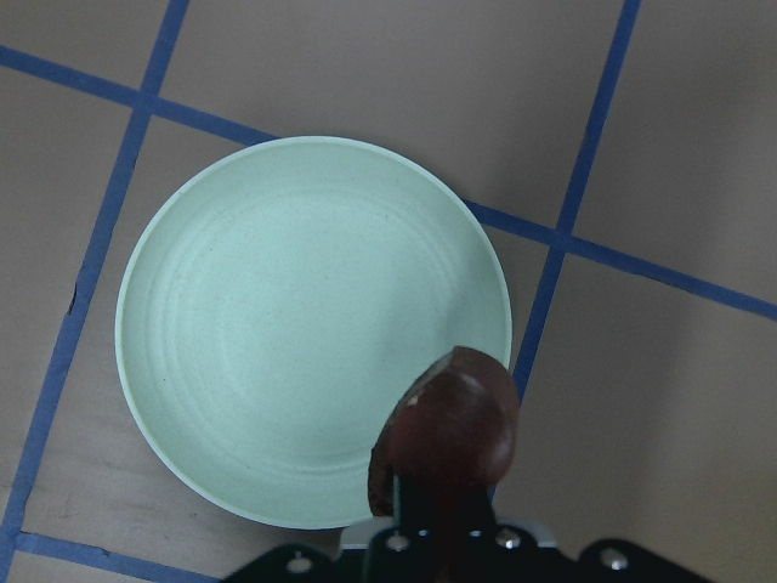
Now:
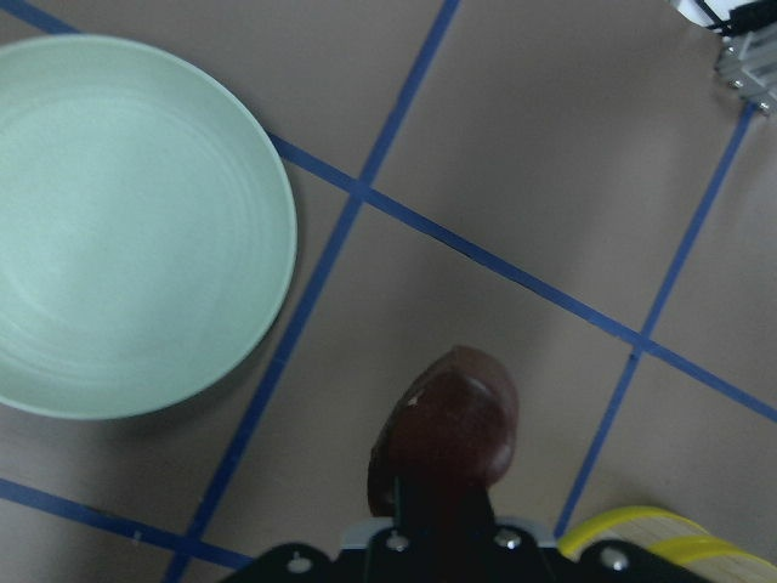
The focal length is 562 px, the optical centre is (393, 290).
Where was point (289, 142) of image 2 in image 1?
[485, 206]
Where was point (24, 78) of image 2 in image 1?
[225, 192]
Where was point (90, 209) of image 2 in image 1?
[298, 309]
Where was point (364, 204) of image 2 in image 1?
[568, 255]
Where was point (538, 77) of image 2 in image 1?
[741, 74]
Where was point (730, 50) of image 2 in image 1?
out of view
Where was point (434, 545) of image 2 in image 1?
on the gripper
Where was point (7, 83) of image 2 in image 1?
[211, 200]
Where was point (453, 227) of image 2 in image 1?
[668, 262]
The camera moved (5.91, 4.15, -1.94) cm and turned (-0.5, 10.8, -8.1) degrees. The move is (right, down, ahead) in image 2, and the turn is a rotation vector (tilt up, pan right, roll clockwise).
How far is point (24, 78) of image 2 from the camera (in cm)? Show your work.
In image 1: (225, 192)
Lens distortion: small
With the camera's turn undone = (225, 192) rotated by (0.5, -10.8, 8.1) degrees = (119, 147)
Shift in x = 119 − 24 = 95 px
Pixels from centre = 119 − 393 = -274 px
Depth = (focal length × move right − pixels from centre × move ahead) ÷ shift = (562 × 5.91 − (-274) × (-1.94)) ÷ 95 = (3321.42 − 531.56) ÷ 95 = 2789.86 ÷ 95 = 29.4 cm
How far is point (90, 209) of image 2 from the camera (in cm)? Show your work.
In image 1: (298, 309)
Lens distortion: small
With the camera's turn undone = (298, 309) rotated by (0.5, -10.8, 8.1) degrees = (183, 283)
Shift in x = 183 − 90 = 93 px
Pixels from centre = 183 − 393 = -210 px
Depth = (focal length × move right − pixels from centre × move ahead) ÷ shift = (562 × 5.91 − (-210) × (-1.94)) ÷ 93 = (3321.42 − 407.4) ÷ 93 = 2914.02 ÷ 93 = 31.3 cm
